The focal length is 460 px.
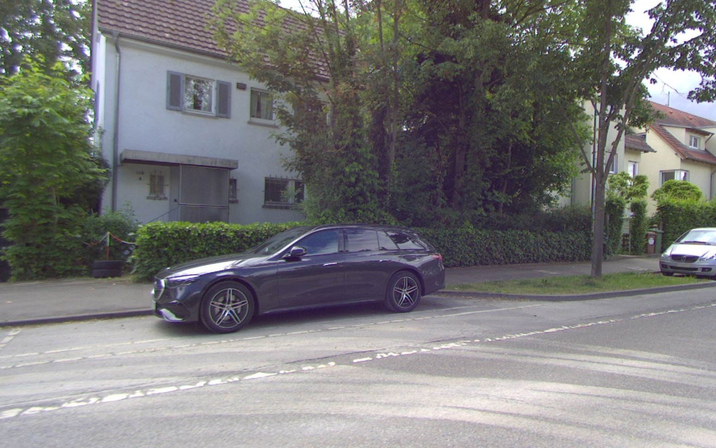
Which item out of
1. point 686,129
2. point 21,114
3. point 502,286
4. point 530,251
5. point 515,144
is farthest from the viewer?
point 686,129

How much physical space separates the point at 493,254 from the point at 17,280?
487 inches

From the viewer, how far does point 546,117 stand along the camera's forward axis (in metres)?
12.0

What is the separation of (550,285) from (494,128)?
5770 mm

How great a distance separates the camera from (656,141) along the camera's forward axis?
3055 cm

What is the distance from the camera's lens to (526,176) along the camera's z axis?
16904 mm

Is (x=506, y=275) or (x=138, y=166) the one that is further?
(x=138, y=166)

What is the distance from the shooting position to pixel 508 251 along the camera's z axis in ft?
49.3

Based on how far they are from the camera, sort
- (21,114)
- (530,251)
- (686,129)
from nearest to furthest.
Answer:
(21,114) → (530,251) → (686,129)

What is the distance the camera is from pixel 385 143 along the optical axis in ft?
51.3

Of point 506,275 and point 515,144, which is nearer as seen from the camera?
point 506,275

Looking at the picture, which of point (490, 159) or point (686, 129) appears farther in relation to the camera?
point (686, 129)

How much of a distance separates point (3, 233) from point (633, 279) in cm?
1540

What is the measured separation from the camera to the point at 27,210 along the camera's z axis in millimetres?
11428

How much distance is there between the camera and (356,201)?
12.6 meters

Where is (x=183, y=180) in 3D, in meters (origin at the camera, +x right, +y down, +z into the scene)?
(-5.26, -1.26, 14.32)

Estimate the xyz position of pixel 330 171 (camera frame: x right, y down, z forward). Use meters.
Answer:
(-0.75, -1.41, 12.92)

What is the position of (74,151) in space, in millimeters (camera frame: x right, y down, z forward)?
(-6826, -1701, 11623)

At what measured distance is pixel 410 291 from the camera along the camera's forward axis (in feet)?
26.6

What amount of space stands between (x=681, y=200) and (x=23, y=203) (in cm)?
2462

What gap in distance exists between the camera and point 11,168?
11887mm

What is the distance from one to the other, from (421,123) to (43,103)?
10.6 m

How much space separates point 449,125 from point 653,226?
10.4 m
